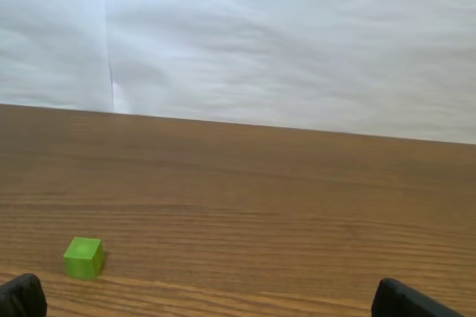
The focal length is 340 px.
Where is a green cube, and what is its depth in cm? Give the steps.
Pixel: (84, 254)
Edges: (81, 278), (85, 238)
Apparent size = sqrt((85 - 81)^2 + (278 - 238)^2) = 40 px
True size ≈ 3.6 cm
Distance from the camera = focal length * true size / apparent size = 340 * 3.6 / 40 = 30.6 cm
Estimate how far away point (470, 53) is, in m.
0.532
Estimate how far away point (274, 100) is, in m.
0.603
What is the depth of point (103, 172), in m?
0.468
